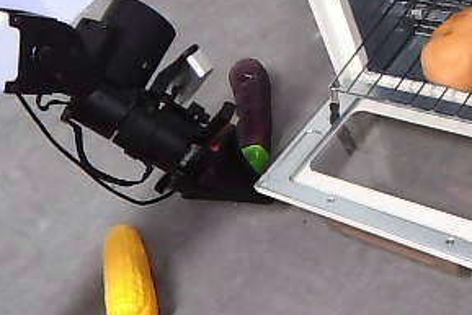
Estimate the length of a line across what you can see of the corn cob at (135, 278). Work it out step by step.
Real size ≈ 4.4 cm
Endpoints: (104, 283), (152, 276)
Size in pixels = √((152 - 104)² + (283 - 276)²) = 49 px
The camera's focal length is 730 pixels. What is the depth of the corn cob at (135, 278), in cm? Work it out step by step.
Distance = focal length × real size / size in pixels = 730 × 4.4 / 49 = 65.6 cm
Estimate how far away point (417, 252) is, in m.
0.651
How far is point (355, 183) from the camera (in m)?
0.724
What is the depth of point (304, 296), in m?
0.659
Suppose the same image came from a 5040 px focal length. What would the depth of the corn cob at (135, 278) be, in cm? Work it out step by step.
Distance = focal length × real size / size in pixels = 5040 × 4.4 / 49 = 452.6 cm
